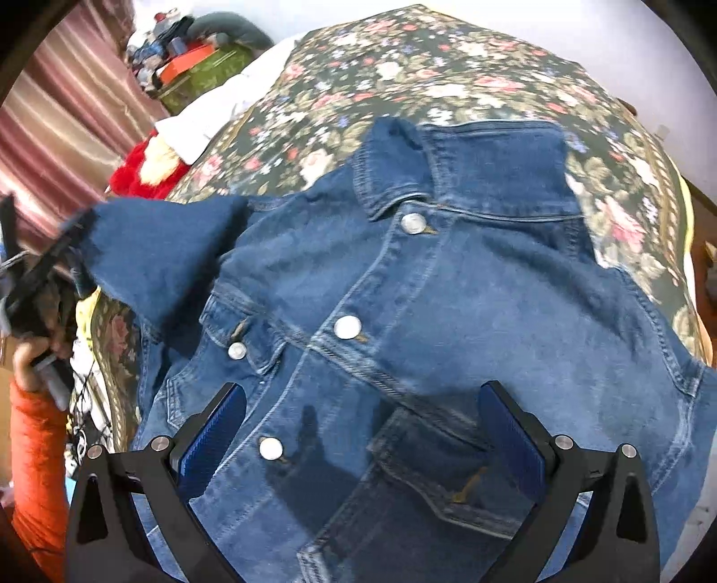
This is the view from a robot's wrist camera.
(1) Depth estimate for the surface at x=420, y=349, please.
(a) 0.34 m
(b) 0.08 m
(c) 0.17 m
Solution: c
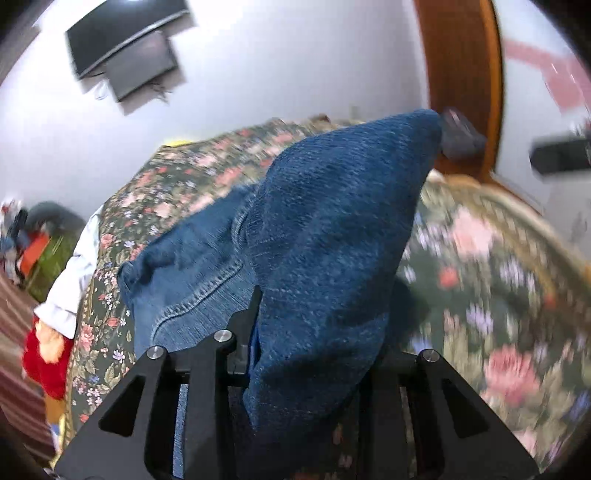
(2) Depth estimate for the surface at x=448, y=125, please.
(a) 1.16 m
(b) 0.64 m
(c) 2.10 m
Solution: a
